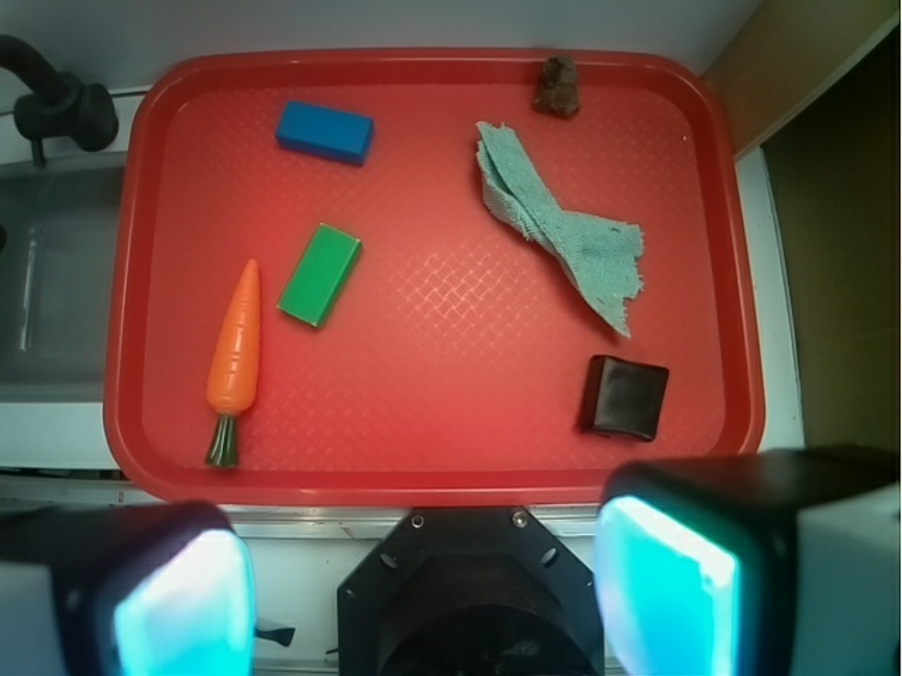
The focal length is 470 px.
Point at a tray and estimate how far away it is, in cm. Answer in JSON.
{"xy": [424, 480], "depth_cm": 29.6}
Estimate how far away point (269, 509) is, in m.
0.302
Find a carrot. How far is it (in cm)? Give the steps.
Location: (236, 359)
Endpoints: (224, 468), (244, 267)
Apparent size = √((244 - 224)² + (468 - 267)²) = 202 px
True size ≈ 13.1 cm
Distance from the camera = focal length × true size / apparent size = 470 × 13.1 / 202 = 30.5 cm
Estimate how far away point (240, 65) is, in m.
0.325
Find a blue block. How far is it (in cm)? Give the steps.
Location: (326, 130)
Endpoints: (279, 122), (371, 143)
Apparent size = √((371 - 279)² + (143 - 122)²) = 94 px
True size ≈ 6.6 cm
Distance from the camera = focal length × true size / apparent size = 470 × 6.6 / 94 = 33.0 cm
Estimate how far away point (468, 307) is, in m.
0.317
